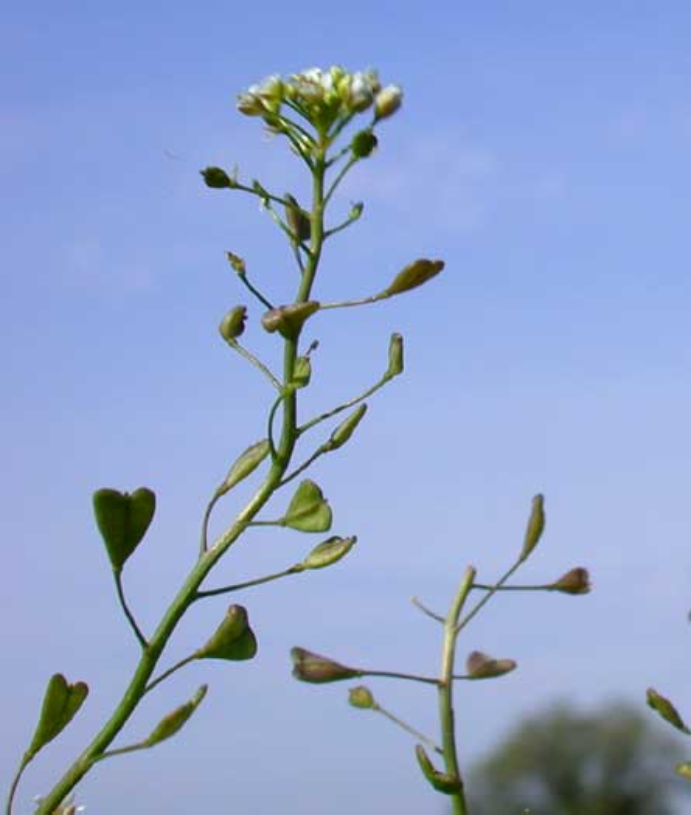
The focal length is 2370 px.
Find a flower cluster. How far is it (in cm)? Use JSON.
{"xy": [320, 97], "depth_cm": 18.9}
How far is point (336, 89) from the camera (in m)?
0.19
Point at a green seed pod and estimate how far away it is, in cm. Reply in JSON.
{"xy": [56, 711], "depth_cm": 17.6}
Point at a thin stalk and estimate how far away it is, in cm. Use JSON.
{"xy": [250, 582], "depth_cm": 17.4}
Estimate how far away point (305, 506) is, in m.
0.18
